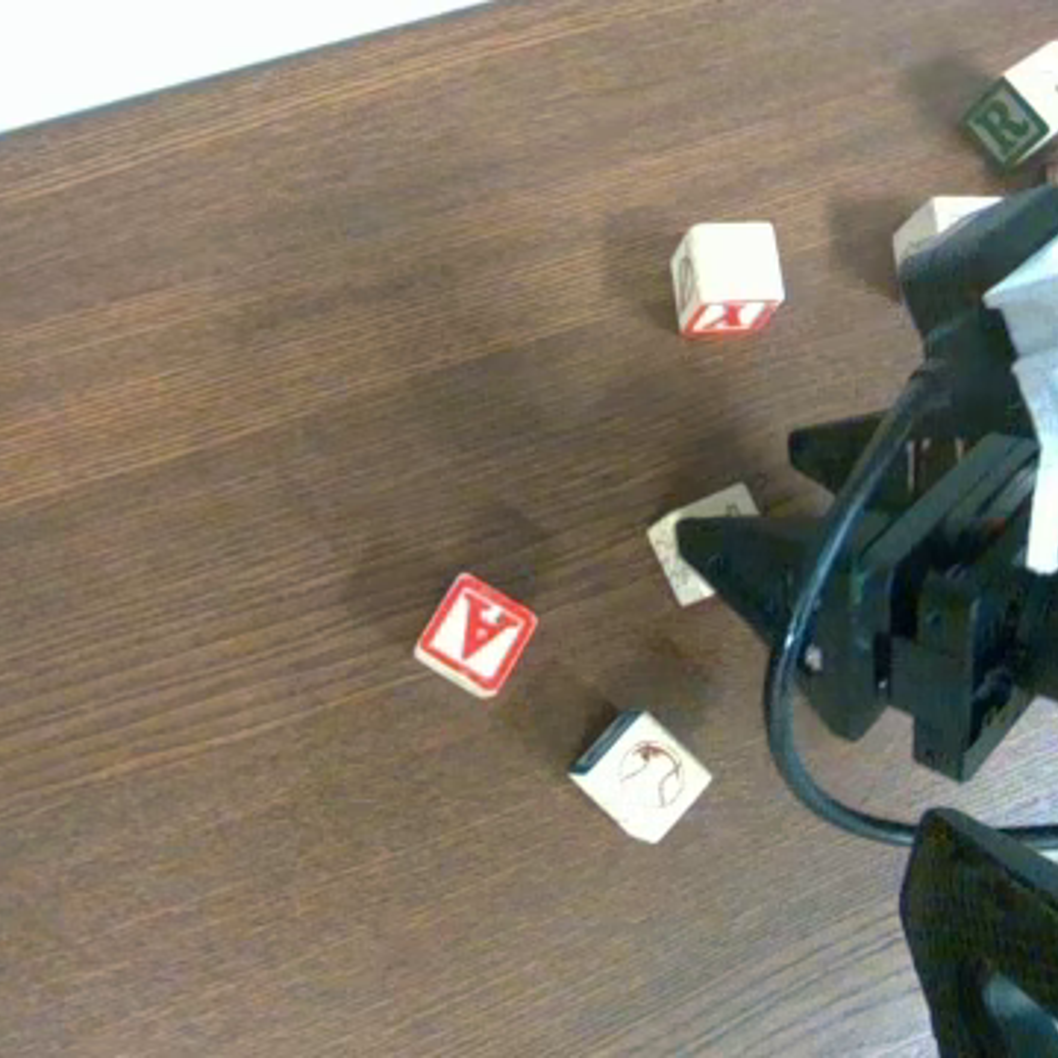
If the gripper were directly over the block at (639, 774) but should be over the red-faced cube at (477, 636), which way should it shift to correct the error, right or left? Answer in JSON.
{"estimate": "left"}

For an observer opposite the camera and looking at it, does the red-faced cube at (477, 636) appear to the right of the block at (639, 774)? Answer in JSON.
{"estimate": "yes"}

